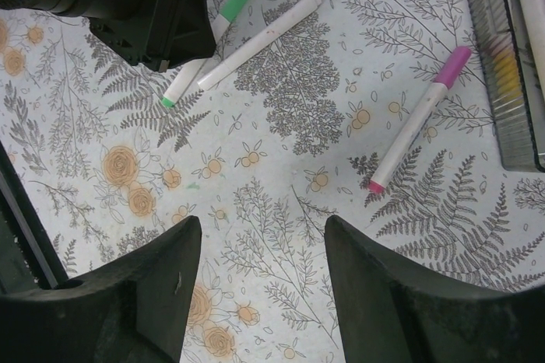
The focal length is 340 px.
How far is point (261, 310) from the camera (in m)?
0.291
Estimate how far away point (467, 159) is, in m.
0.249
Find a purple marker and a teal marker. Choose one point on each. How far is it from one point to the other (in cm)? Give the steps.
Purple marker: pixel (441, 86), depth ≈ 24.3 cm
Teal marker: pixel (227, 11), depth ≈ 29.1 cm
Difference across the image ≈ 17.9 cm
Depth difference = 29.1 - 24.3 = 4.8 cm
Total distance = √(difference across the image² + depth difference²) = √(17.9² + 4.8²) = 18.5 cm
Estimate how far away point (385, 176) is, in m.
0.254
